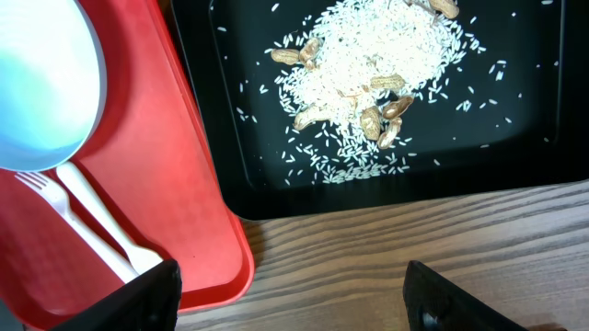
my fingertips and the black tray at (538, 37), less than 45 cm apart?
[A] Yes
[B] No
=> A
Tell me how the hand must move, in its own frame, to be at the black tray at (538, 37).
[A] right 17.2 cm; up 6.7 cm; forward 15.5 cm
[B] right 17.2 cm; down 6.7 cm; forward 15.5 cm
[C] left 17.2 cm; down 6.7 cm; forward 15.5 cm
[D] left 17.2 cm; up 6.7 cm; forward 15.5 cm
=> A
